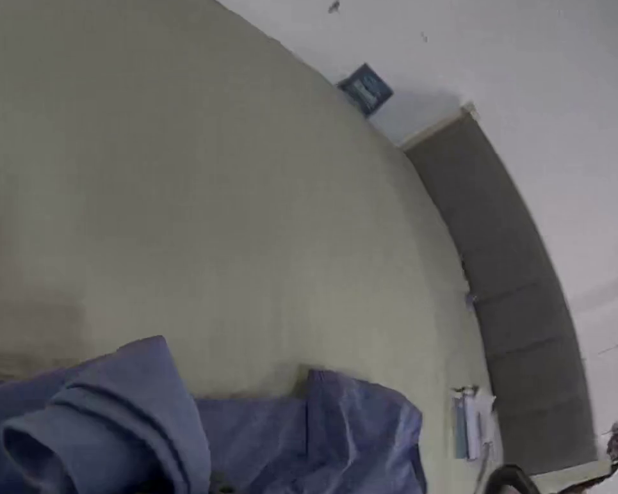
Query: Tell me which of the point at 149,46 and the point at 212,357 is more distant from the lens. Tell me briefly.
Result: The point at 149,46, I'd say.
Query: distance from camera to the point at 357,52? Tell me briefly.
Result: Roughly 1.064 m from the viewpoint.
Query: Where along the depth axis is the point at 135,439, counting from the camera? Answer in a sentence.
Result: The point at 135,439 sits about 0.080 m away.
